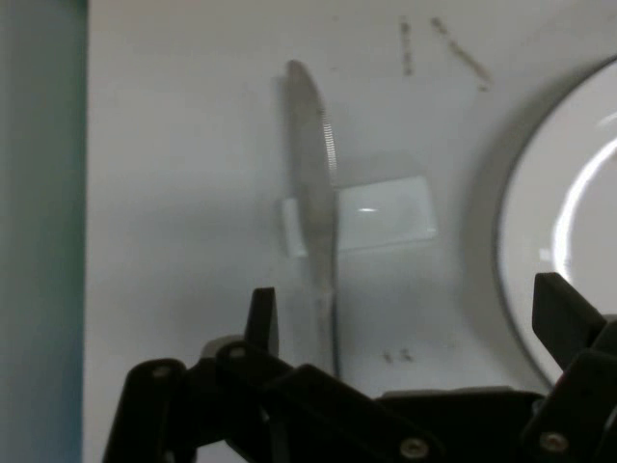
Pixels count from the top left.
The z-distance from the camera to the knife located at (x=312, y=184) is 0.311 m.
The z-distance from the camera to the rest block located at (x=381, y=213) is 0.294 m.
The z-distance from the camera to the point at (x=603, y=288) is 0.274 m.
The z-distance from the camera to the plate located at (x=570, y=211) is 0.276 m.
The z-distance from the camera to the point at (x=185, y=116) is 0.330 m.
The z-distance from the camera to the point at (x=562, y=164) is 0.274 m.
